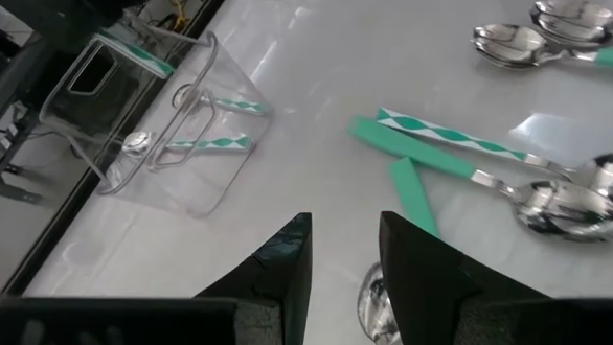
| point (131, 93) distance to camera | 498 millimeters |
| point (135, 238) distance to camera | 396 millimeters |
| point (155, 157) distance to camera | 440 millimeters |
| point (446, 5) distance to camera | 320 millimeters |
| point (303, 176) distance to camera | 319 millimeters |
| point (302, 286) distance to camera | 83 millimeters |
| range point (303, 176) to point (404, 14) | 195 millimeters |
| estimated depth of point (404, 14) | 341 millimeters |
